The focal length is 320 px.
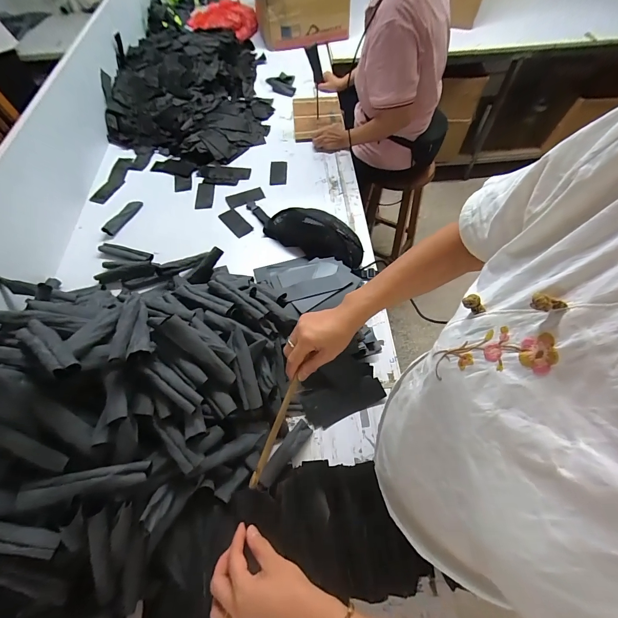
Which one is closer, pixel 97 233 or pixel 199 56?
pixel 97 233

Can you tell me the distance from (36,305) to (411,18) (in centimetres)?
104.6

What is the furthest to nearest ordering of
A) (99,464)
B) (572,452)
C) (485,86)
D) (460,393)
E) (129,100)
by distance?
(485,86), (129,100), (99,464), (460,393), (572,452)

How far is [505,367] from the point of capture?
8.97 inches

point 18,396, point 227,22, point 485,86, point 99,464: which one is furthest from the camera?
point 485,86

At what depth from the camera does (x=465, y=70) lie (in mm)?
1549

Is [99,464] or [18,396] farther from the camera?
[99,464]

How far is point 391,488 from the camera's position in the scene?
1.440ft

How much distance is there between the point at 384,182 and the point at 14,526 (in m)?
1.323

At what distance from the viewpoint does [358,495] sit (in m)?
0.543

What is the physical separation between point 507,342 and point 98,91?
1.470 metres

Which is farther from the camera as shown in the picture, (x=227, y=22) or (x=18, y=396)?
(x=227, y=22)

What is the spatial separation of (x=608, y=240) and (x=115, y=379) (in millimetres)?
575

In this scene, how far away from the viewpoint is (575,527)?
178mm

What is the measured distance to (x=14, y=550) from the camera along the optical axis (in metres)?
0.397

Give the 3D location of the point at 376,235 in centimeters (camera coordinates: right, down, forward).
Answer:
(37.9, -41.3, 180.5)

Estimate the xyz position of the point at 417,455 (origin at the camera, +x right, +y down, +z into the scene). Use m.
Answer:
(0.112, 0.152, 0.333)

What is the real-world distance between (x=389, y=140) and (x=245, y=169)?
51.6cm

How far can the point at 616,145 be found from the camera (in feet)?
0.686

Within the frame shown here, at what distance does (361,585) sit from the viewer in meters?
0.477

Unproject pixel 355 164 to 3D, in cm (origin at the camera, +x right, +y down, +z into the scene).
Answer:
(17.4, -53.8, 119.3)

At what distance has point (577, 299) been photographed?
0.206m

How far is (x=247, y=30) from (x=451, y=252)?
160.2 cm
